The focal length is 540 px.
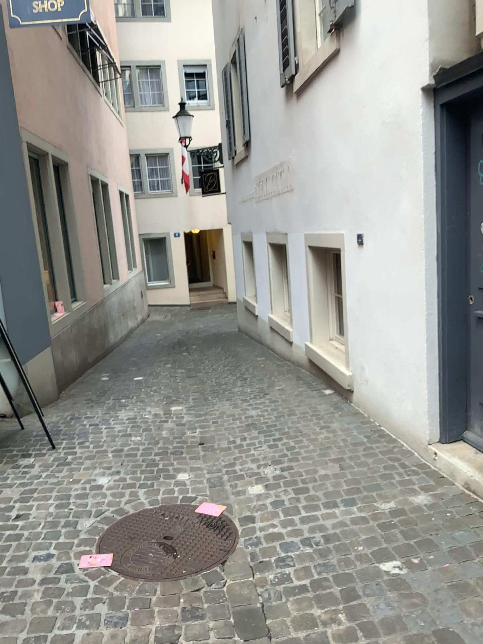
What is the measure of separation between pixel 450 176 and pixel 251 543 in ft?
7.30

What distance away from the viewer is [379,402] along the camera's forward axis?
3938 millimetres

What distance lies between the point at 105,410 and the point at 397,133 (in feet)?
11.1

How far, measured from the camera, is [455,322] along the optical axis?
3.12m

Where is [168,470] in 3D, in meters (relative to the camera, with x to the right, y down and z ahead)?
(-0.47, 1.02, 3.54)

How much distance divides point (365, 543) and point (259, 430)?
1723mm

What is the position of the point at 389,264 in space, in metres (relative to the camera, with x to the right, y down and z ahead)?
(0.98, -0.33, 3.55)

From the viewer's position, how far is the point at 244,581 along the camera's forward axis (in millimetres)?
2357

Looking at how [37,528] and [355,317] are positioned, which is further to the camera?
[355,317]

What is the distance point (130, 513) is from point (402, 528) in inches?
56.7

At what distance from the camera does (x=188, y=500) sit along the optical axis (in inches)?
123

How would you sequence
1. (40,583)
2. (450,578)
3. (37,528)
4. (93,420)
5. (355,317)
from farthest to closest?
(93,420) → (355,317) → (37,528) → (40,583) → (450,578)

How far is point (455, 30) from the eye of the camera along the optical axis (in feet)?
9.14

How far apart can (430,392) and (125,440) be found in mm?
2259

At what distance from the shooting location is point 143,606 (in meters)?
2.20

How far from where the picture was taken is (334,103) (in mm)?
4336

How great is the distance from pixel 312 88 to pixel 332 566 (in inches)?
161

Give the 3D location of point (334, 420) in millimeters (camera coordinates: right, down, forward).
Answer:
(732, 817, 4188)

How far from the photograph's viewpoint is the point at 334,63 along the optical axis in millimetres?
4250

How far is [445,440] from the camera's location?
3238 millimetres

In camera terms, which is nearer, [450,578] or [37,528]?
[450,578]

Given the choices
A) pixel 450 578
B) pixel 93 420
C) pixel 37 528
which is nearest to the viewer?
pixel 450 578
